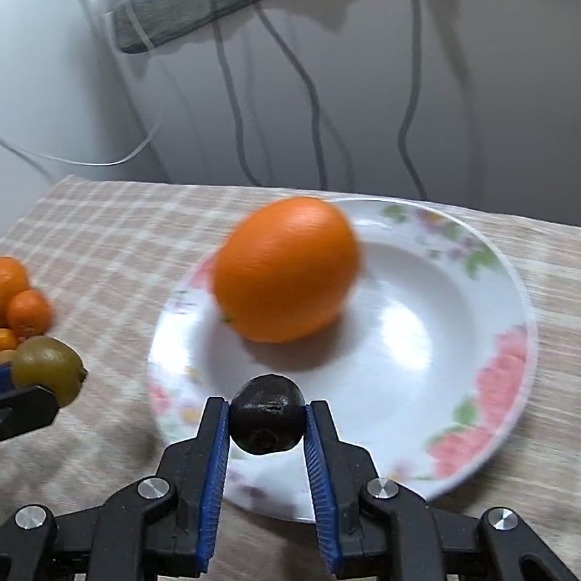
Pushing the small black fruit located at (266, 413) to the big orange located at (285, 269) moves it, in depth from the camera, farther
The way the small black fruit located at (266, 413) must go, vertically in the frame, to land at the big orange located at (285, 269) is up.
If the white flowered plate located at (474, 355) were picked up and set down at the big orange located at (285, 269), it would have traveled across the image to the left.
